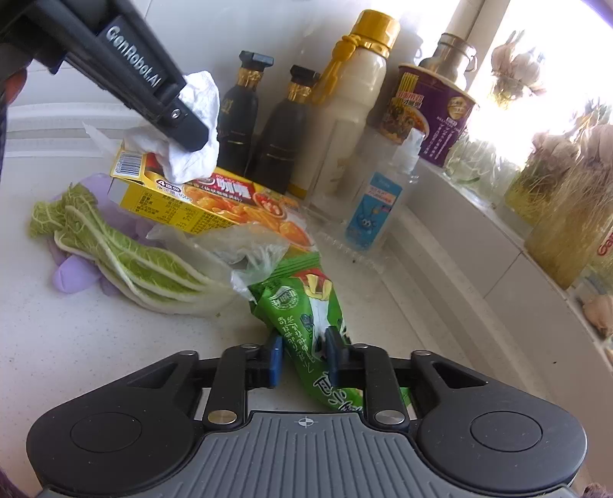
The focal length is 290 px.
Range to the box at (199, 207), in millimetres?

Roughly 143mm.

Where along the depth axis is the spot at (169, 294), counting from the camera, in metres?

Roughly 0.141m.

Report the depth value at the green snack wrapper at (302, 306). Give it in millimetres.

Roughly 124mm.

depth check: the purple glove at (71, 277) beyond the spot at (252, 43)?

No.

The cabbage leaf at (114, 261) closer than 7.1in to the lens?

Yes.

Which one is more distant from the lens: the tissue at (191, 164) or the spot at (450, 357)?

The spot at (450, 357).

